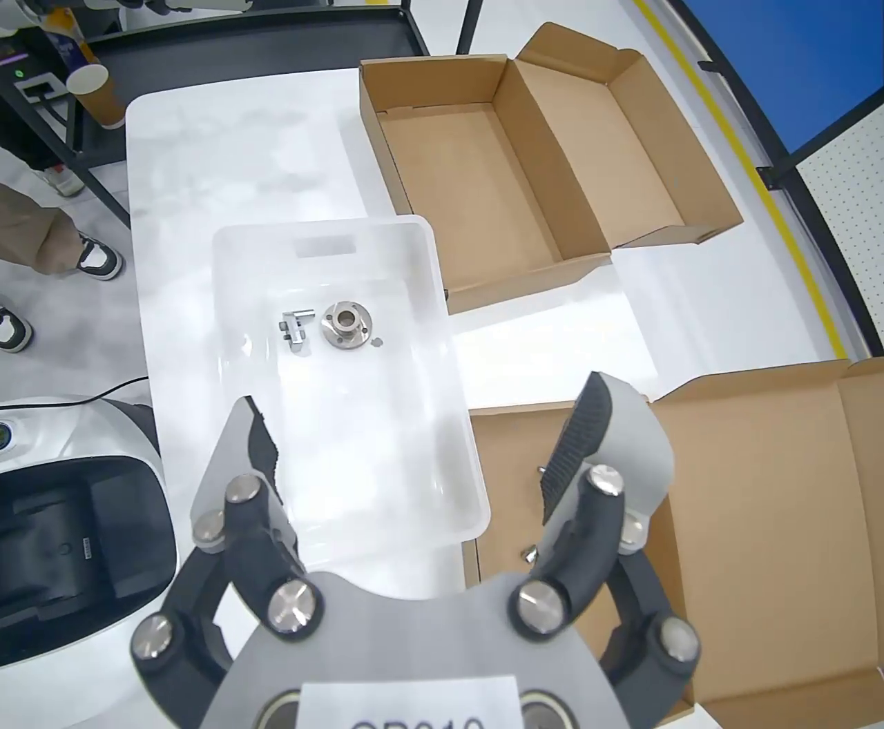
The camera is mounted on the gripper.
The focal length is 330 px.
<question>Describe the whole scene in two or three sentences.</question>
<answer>A two-fingered gripper reaches over a white table holding a shallow white plastic tray with a round metal flange and a small metal part inside. Two cardboard boxes sit to the right of the tray. Around the table are a black cart with a paper cup, a person's legs and feet on the left, and a blue panel at the upper right.</answer>
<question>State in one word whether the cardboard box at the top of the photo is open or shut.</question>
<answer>Open</answer>
<question>Do you know how wide the flange located at column 346, row 322 is?</question>
<answer>55mm</answer>
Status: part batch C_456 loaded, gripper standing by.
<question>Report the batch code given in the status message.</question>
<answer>The batch code is C_456.</answer>
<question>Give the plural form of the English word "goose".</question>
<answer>Geese</answer>
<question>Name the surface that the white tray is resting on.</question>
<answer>A white tabletop</answer>
